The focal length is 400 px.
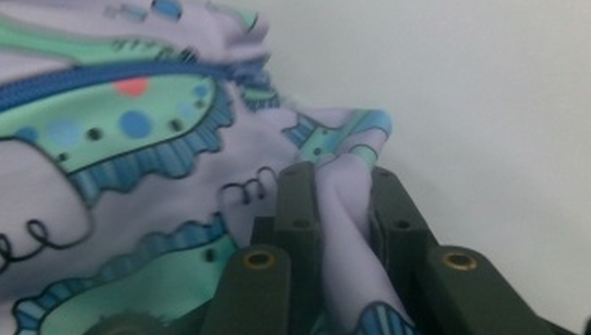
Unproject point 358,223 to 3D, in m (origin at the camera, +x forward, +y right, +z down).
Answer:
(0.093, 0.015, 0.013)

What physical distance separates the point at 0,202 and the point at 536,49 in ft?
0.738

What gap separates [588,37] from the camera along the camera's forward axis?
0.209 m

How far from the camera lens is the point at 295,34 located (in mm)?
187

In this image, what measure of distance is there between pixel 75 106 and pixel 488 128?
14.9 cm

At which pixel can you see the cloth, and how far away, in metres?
(91, 182), 0.092 metres

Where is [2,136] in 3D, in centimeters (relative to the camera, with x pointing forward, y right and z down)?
(8.6, -6.3, -0.7)

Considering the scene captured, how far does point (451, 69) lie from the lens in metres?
0.184

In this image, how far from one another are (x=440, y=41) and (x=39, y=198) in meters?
0.179

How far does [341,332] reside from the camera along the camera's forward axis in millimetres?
77

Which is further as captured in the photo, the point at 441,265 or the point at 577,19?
the point at 577,19

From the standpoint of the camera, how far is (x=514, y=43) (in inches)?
7.86

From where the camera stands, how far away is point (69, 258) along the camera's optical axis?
0.089 m

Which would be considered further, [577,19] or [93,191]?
[577,19]

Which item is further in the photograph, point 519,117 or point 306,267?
point 519,117

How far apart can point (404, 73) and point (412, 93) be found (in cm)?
1.2

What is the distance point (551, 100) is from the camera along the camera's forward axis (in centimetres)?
17.8

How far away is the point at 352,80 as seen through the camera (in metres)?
0.173
